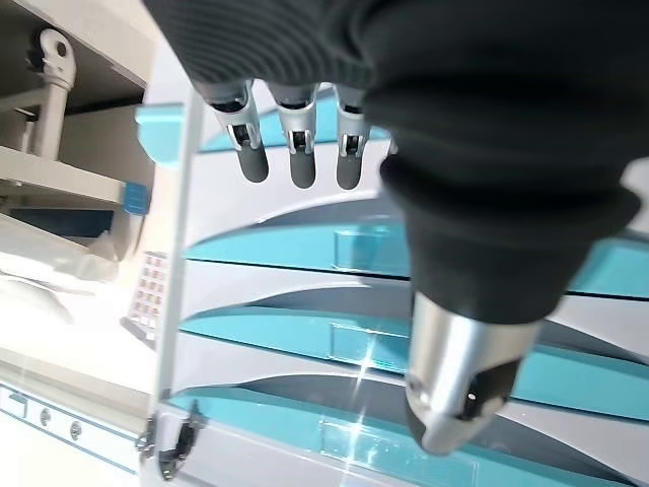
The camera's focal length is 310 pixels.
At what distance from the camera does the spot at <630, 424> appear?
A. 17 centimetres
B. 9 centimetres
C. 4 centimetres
A
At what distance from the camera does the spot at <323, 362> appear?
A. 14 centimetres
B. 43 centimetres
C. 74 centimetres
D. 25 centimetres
D
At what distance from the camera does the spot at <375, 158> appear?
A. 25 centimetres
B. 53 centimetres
A
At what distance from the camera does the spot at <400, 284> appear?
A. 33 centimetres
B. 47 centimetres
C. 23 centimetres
C
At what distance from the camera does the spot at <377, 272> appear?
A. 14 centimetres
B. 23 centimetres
B
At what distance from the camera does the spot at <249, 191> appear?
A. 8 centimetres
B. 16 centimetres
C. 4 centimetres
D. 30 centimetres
D
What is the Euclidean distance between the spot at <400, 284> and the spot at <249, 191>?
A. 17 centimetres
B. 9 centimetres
A
